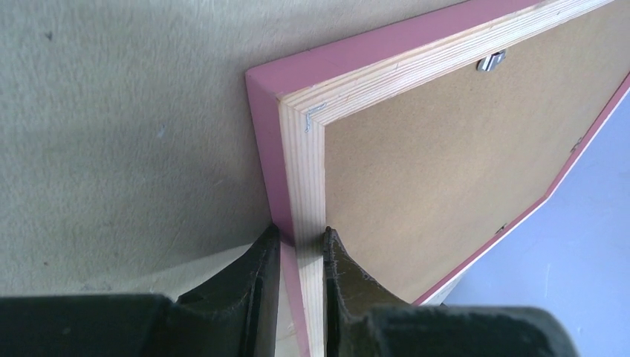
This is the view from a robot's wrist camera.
**Please report the distance between the lens and the surface at 420,271.**
300 millimeters

**Estimate the camera's range to the surface at 75,217.**
90 millimeters

**Judging from the image, how far is the surface at 112,41 from the surface at 556,157?**
417 millimeters

**The surface at 112,41: more than 30 millimeters from the lens or not? Reply YES or NO.**
YES

